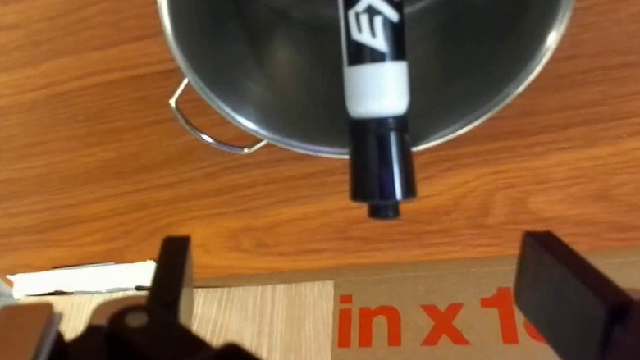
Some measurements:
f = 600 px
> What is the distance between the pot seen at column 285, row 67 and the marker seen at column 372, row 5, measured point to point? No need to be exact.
around 5 centimetres
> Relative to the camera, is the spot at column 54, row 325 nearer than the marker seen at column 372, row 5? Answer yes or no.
yes
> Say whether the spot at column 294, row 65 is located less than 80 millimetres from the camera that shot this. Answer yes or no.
no
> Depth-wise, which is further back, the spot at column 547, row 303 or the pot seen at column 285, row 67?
the pot seen at column 285, row 67
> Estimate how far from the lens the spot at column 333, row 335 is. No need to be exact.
around 32 centimetres
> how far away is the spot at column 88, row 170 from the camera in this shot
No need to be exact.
around 30 centimetres
